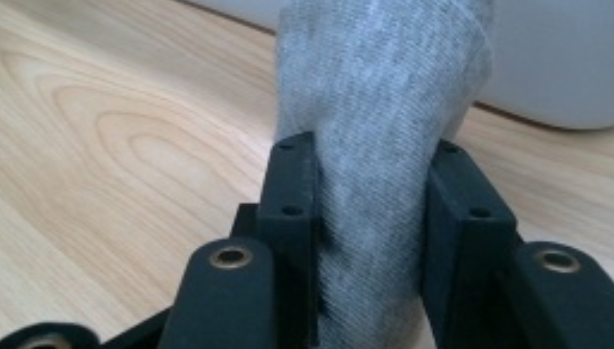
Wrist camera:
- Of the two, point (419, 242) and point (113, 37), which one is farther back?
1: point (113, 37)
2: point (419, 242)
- 1
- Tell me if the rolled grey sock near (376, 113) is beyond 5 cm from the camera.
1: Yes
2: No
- 1
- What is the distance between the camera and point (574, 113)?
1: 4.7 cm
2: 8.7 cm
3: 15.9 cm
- 3
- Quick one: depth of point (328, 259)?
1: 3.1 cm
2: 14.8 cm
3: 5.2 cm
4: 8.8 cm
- 4
